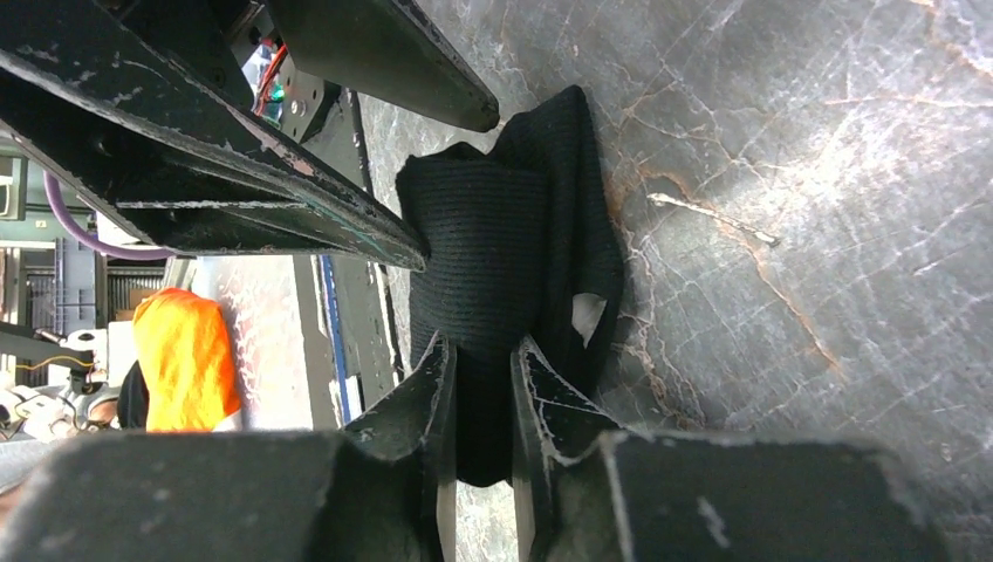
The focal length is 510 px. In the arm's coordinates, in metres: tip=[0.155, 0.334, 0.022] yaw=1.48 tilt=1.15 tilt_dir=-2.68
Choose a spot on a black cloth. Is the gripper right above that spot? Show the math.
Black cloth: at (492, 239)
Going straight down, the gripper lands at: (538, 334)
Offset right in the image ~ 0.016 m (measured in the arm's xy plane; from this camera angle, the point appears left of the landing spot)
Offset up in the image ~ 0.028 m
Image right, in the arm's axes = (cos(yaw), sin(yaw)) = (cos(1.48), sin(1.48)) = (0.091, 0.996)
Image up, in the arm's axes = (-sin(yaw), cos(yaw)) = (-0.996, 0.091)
Move = offset right * image right + offset up * image up = 0.016 * (0.091, 0.996) + 0.028 * (-0.996, 0.091) = (-0.026, 0.018) m
Target = tip + move = (0.155, 0.334) + (-0.026, 0.018) = (0.129, 0.352) m
Distance to move = sqrt((-0.026)**2 + 0.018**2) = 0.032 m
Lined up (within 0.02 m)? 0.032 >= 0.02, so no
